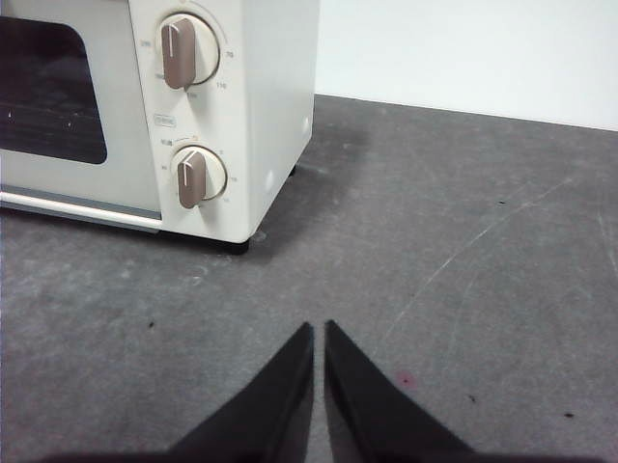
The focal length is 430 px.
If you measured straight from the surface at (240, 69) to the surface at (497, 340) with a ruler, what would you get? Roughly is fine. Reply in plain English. As the crow flies, the surface at (240, 69) to the surface at (497, 340) is 23 centimetres.
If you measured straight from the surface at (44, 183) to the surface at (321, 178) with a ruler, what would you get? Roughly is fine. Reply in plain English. As the crow flies, the surface at (44, 183) to the surface at (321, 178) is 25 centimetres.
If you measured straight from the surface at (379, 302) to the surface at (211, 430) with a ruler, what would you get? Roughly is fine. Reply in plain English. As the crow flies, the surface at (379, 302) to the surface at (211, 430) is 24 centimetres.
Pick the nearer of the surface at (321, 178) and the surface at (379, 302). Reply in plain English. Out of the surface at (321, 178) and the surface at (379, 302), closest to the camera is the surface at (379, 302).
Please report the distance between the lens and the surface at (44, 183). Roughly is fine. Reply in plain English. The picture puts the surface at (44, 183) at a depth of 32 centimetres.
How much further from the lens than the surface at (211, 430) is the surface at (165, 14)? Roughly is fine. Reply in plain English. Depth-wise, the surface at (165, 14) exceeds the surface at (211, 430) by 16 centimetres.
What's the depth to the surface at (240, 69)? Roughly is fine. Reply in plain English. In this image, the depth of the surface at (240, 69) is roughly 24 centimetres.
